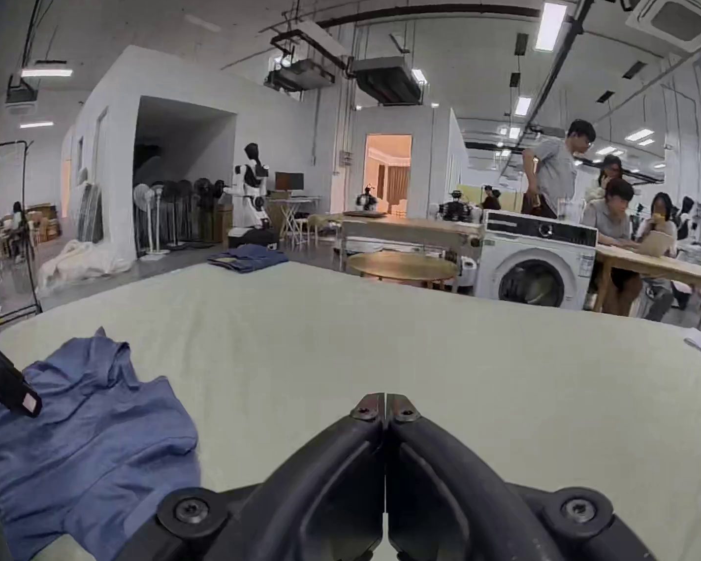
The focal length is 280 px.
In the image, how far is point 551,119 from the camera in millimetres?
6047

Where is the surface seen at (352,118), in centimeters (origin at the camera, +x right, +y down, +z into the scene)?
(-3.1, -385.3, 599.7)

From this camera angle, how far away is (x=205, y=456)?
26.1cm

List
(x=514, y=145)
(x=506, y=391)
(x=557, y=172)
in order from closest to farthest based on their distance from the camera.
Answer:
(x=506, y=391) < (x=557, y=172) < (x=514, y=145)

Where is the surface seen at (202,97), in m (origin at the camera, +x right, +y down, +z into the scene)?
(-2.535, -2.939, 3.571)

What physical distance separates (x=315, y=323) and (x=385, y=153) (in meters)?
6.738

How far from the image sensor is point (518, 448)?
0.886 feet

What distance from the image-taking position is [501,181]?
7.229 m

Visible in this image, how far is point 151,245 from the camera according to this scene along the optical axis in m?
3.488

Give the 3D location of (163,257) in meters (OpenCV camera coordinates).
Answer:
(-2.735, -0.307, 3.530)

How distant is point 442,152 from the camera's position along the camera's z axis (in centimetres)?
549.5

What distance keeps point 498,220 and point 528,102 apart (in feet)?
20.477

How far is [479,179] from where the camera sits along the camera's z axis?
7.540 m

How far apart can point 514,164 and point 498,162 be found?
50.6 cm

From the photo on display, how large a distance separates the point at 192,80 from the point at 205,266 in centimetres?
437.4

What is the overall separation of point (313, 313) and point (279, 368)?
23.8 centimetres

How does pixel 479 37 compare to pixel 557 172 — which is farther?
pixel 479 37

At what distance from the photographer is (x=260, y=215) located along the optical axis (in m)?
3.731

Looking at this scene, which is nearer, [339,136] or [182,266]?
[182,266]

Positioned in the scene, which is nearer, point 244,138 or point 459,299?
point 459,299

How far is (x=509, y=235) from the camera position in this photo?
3.764 ft

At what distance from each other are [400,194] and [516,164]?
12.793 ft

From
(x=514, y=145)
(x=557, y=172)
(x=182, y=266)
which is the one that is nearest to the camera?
(x=557, y=172)
